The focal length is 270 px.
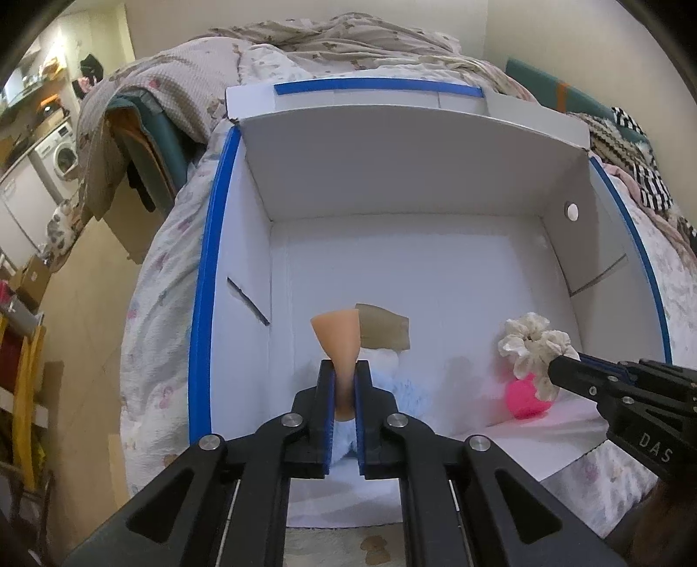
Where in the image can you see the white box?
(392, 183)

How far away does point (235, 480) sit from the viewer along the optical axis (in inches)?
2.51

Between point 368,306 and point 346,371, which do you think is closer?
point 346,371

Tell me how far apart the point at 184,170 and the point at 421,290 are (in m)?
0.464

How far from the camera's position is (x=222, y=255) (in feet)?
0.411

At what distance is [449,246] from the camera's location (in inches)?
9.72

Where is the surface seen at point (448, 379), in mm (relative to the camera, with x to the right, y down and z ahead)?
(83, 67, 200)

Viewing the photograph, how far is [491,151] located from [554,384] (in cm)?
18.8

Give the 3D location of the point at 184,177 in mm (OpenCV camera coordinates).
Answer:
(-300, -222, 401)

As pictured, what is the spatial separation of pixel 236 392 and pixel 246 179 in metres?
0.145

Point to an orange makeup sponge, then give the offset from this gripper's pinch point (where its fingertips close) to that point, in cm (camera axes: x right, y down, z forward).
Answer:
(337,338), offset (-0.3, -1.7, -1.3)

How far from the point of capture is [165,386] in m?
0.202

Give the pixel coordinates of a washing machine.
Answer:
[60, 152]

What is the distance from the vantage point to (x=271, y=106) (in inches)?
11.58

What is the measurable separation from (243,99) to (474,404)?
319mm

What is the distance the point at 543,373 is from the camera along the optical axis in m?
0.135

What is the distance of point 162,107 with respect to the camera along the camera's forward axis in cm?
28.0

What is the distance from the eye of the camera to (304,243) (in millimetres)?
248

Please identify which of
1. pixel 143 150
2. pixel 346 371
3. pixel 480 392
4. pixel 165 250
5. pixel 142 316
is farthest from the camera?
pixel 143 150

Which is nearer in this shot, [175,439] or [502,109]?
[175,439]
